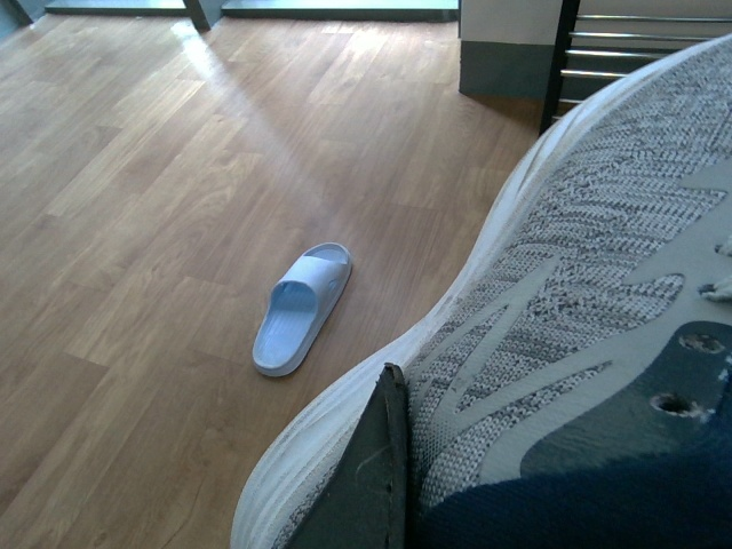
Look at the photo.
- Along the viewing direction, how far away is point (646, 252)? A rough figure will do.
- Roughly 0.09 meters.
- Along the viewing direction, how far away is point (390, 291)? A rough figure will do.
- Roughly 0.70 meters.
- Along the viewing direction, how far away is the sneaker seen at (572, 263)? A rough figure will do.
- Roughly 0.10 meters.
